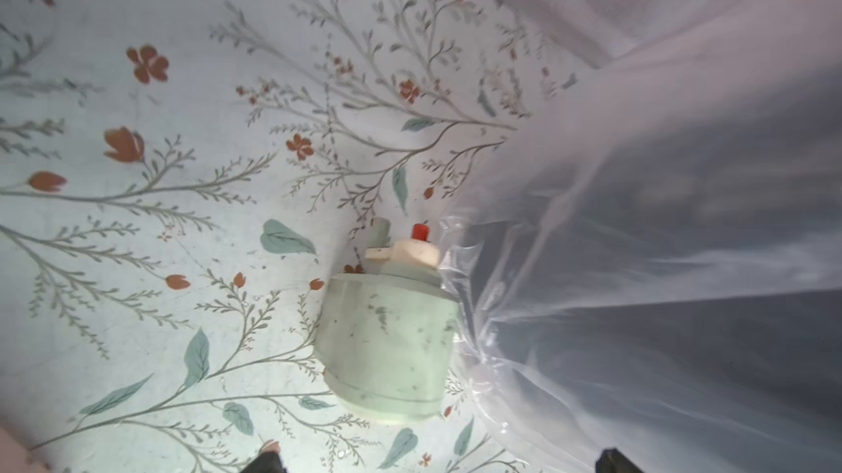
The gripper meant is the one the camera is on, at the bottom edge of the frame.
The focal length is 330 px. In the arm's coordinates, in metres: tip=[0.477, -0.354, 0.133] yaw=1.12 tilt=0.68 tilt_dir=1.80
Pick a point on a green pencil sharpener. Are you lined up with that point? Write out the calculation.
Green pencil sharpener: at (387, 342)
Spot straight below the gripper: (383, 401)
Offset right in the image ≈ 0.005 m
Offset up in the image ≈ 0.022 m
Image right, in the arm's axes = (cos(yaw), sin(yaw)) = (cos(1.12), sin(1.12)) = (0.436, 0.900)
Image up, in the arm's axes = (-sin(yaw), cos(yaw)) = (-0.900, 0.436)
Move = offset right · image right + offset up · image up = 0.005 · (0.436, 0.900) + 0.022 · (-0.900, 0.436) = (-0.018, 0.014) m
Target = tip + move = (0.477, -0.354) + (-0.018, 0.014) = (0.459, -0.340) m
Length of the move = √((-0.018)² + 0.014²) = 0.023 m
Lined up (within 0.02 m)? 0.023 ≥ 0.02, so no
